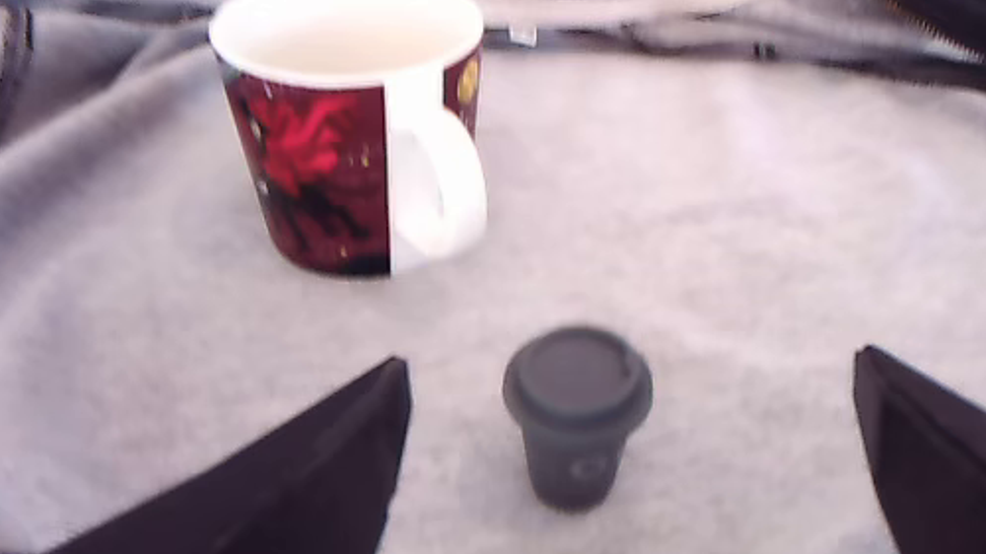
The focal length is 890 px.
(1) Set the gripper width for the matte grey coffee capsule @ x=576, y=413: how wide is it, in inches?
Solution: roughly 1.4 inches
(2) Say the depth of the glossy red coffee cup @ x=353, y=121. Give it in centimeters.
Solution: roughly 24.5 centimeters
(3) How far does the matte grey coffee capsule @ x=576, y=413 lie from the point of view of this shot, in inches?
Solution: roughly 8.4 inches
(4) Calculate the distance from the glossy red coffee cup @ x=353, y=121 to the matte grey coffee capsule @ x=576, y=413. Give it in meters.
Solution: roughly 0.100 meters
